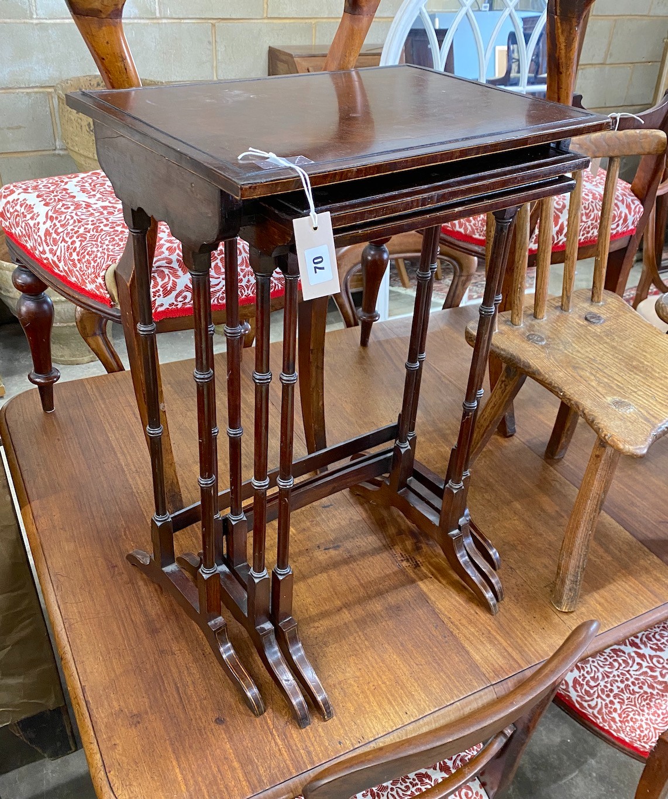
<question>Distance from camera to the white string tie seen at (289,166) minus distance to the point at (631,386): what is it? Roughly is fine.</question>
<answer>Roughly -45 cm.</answer>
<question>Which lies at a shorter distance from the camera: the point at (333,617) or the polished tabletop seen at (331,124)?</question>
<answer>The polished tabletop seen at (331,124).</answer>
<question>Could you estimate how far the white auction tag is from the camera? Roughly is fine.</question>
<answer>Roughly 110 cm.</answer>
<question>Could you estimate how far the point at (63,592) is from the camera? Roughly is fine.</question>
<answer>Roughly 147 cm.</answer>
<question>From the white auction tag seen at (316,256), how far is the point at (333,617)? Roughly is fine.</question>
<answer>Roughly 56 cm.</answer>
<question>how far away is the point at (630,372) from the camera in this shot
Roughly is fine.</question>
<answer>Roughly 155 cm.</answer>
